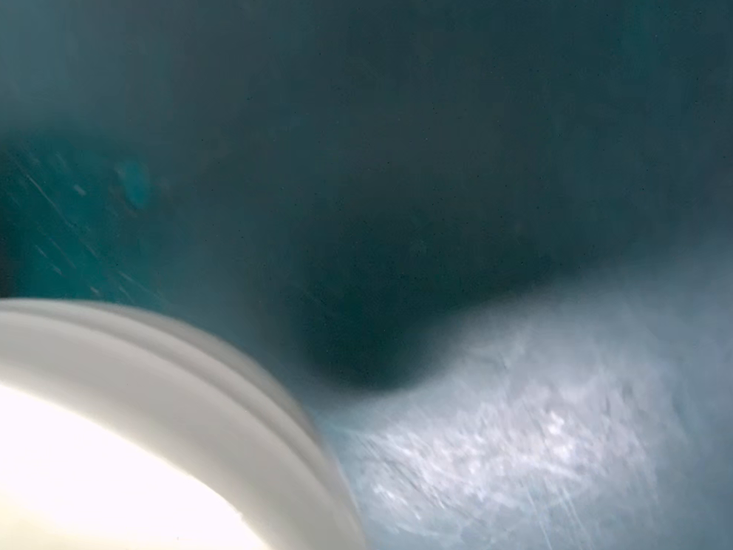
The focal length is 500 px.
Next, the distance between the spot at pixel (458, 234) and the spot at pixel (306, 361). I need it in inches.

2.5 inches

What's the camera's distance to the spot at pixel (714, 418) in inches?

4.9 inches

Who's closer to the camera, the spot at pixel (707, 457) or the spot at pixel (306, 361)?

the spot at pixel (707, 457)

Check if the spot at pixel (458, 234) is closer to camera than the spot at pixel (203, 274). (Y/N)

Y

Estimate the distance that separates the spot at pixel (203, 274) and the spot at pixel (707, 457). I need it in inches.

6.1 inches

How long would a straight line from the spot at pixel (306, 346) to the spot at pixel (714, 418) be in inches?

4.5 inches

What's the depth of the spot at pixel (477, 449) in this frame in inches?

5.9 inches

